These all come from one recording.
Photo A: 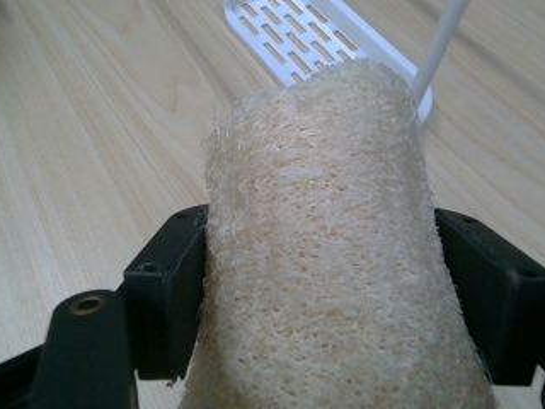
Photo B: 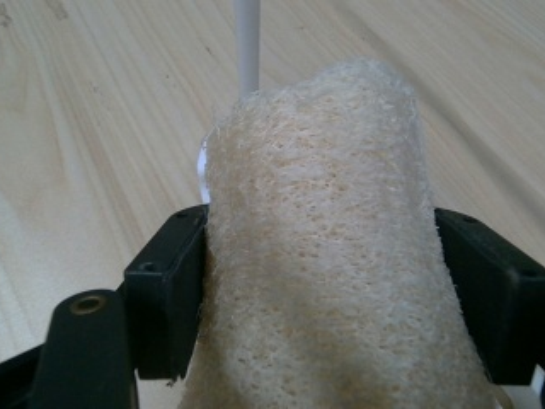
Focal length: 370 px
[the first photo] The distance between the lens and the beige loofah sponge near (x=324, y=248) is 7.1 centimeters.
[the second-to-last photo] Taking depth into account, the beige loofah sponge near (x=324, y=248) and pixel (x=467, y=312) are 3.6 centimeters apart.
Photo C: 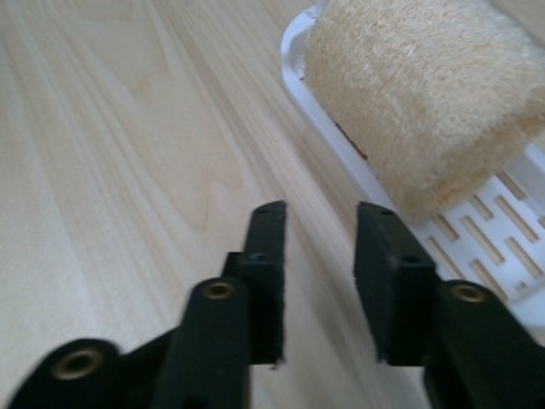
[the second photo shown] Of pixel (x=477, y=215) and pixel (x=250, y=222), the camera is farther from pixel (x=477, y=215).
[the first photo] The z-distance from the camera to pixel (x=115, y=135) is 21.6 centimeters.
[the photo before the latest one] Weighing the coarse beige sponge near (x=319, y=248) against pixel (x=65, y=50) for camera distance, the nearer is the coarse beige sponge near (x=319, y=248).
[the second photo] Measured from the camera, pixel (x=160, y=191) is 15.9 centimeters away.
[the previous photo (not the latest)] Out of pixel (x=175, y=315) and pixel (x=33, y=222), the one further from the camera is pixel (x=33, y=222).
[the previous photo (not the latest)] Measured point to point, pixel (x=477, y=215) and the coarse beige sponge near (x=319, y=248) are 12.3 centimeters apart.
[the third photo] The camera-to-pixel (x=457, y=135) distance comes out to 10.0 centimeters.
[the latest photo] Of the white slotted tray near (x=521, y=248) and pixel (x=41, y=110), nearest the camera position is the white slotted tray near (x=521, y=248).
